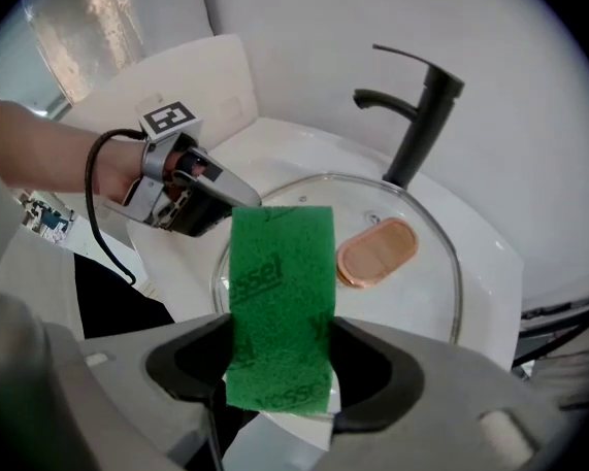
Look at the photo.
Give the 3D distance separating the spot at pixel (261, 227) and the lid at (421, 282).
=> 20.0 cm
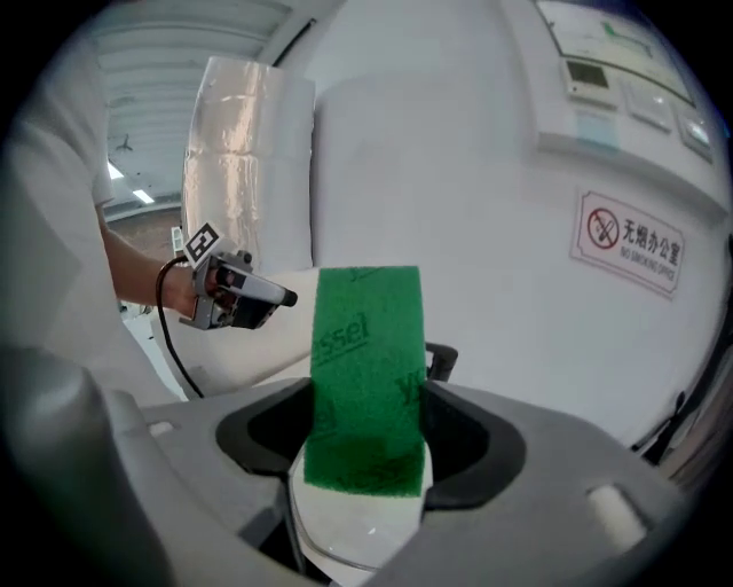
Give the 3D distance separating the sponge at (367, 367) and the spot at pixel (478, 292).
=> 30.5 cm
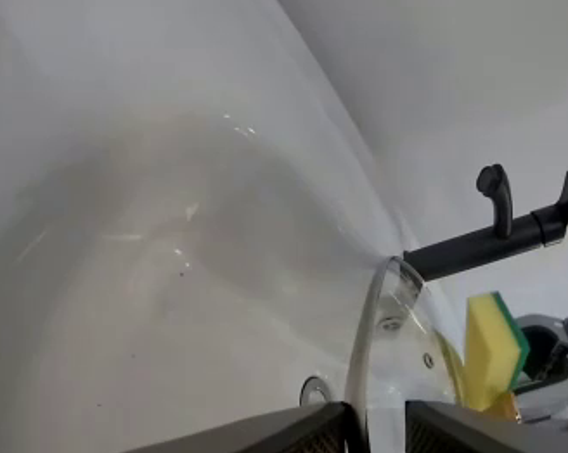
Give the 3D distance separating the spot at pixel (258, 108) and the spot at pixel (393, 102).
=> 16.0 cm
